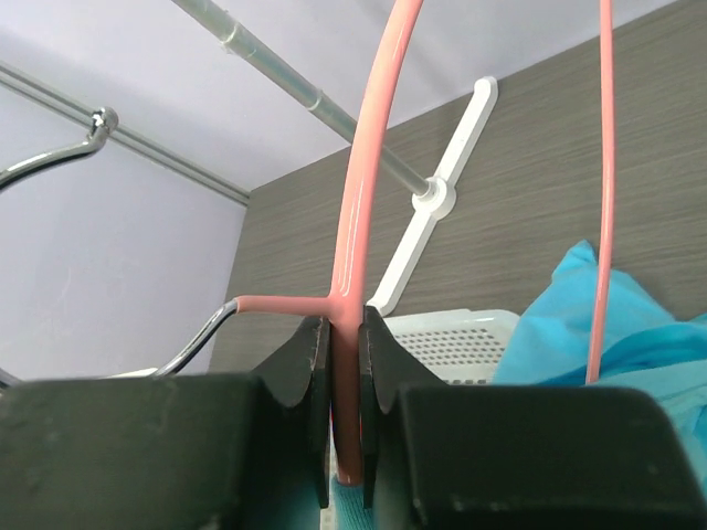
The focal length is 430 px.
<question>Which of the point at (436, 218) or the point at (261, 160) is the shorter distance from the camera?
(A) the point at (261, 160) (B) the point at (436, 218)</question>
<answer>B</answer>
<question>I'd like the distance from the camera to the point at (651, 420).
(A) 0.032 m (B) 0.061 m (C) 0.017 m</question>
<answer>A</answer>
<question>whether the point at (92, 202) is farther from the viewer than the point at (568, 241)
(A) No (B) Yes</question>
<answer>B</answer>
<question>distance camera the point at (11, 110)
(A) 1.422 m (B) 0.742 m (C) 2.724 m (D) 5.220 m</question>
<answer>B</answer>
<question>Give the depth of the point at (152, 361) relative to the camera.
(A) 0.850 m (B) 0.430 m (C) 0.218 m</question>
<answer>A</answer>
<question>Work out how far the point at (152, 361) is from the point at (261, 160).
(A) 0.464 m (B) 0.747 m (C) 0.289 m</question>
<answer>A</answer>
